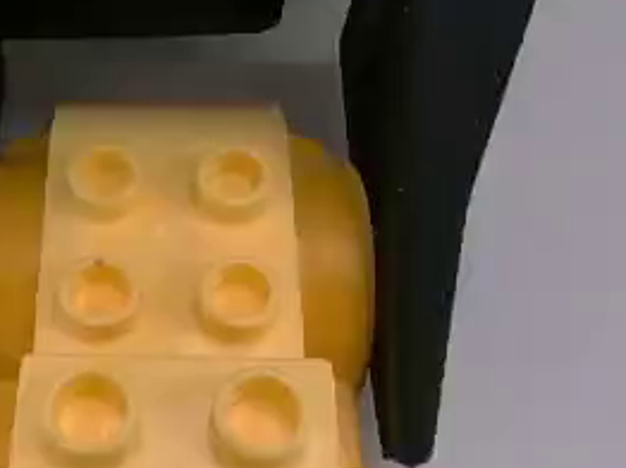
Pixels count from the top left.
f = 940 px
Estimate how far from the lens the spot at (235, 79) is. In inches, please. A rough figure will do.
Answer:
7
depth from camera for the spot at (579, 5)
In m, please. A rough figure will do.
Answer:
0.21
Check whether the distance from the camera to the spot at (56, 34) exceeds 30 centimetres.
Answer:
no
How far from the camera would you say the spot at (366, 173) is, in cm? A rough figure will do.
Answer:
13
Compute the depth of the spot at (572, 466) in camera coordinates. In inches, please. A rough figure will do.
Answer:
6
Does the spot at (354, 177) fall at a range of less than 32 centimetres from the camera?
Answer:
yes
